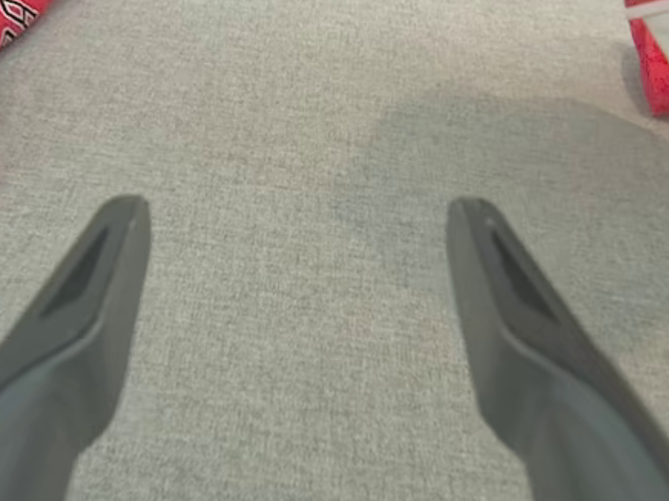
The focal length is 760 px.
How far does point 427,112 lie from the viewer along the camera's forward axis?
28.8 centimetres

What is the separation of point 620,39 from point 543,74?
0.07 m

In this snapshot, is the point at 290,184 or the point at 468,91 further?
the point at 468,91

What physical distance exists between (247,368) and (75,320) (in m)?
0.12

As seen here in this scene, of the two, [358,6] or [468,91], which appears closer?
[468,91]

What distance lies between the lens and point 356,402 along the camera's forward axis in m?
0.20

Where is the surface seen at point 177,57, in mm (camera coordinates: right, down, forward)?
(-62, -77, 288)

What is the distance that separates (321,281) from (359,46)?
0.13 meters

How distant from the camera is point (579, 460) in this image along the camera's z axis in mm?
74

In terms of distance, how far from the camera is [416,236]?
242 mm

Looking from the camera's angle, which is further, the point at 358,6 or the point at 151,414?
the point at 358,6

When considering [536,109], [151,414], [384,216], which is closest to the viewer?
[151,414]

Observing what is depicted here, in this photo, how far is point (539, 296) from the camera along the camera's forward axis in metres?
0.09

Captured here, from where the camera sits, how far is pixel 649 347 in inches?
9.01

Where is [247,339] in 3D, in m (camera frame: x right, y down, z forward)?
(-0.024, 0.024, 0.207)

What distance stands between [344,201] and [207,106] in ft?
0.22

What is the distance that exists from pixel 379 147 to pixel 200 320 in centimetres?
9.9

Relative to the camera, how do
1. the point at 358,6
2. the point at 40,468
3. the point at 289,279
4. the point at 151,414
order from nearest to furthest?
the point at 40,468 < the point at 151,414 < the point at 289,279 < the point at 358,6

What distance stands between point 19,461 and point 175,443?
0.395 feet

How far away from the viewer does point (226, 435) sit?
0.622 ft

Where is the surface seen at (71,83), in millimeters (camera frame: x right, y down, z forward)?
(-97, -62, 267)

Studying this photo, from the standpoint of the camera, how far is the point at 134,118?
0.847 feet

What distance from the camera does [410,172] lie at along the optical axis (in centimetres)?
26.2
